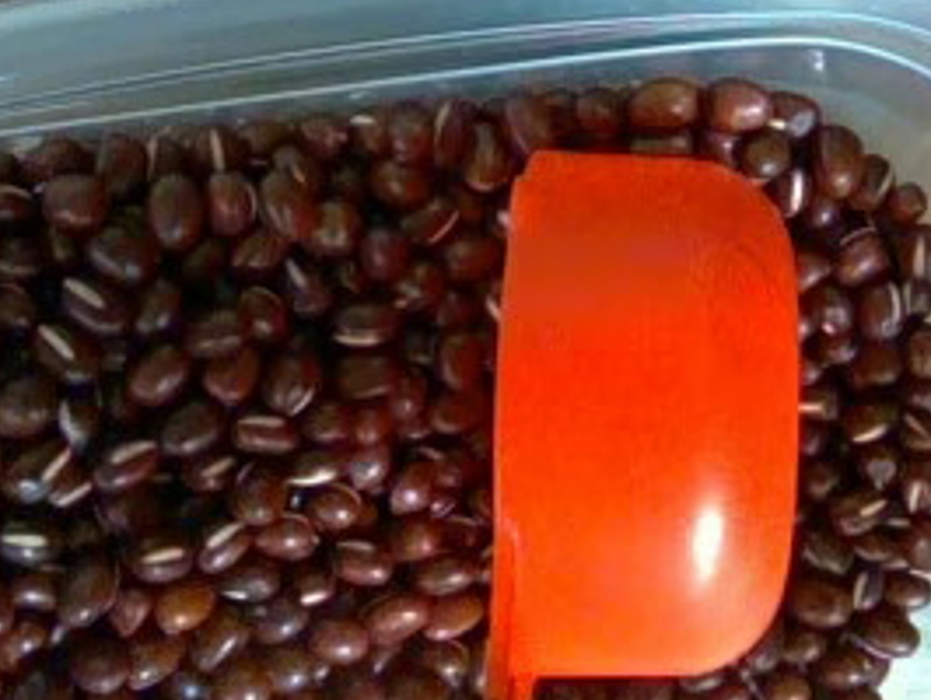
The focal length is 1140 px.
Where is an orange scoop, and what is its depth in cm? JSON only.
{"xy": [645, 365], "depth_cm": 10.8}
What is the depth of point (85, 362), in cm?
11.6
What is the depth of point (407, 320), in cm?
12.3
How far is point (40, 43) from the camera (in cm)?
9.8
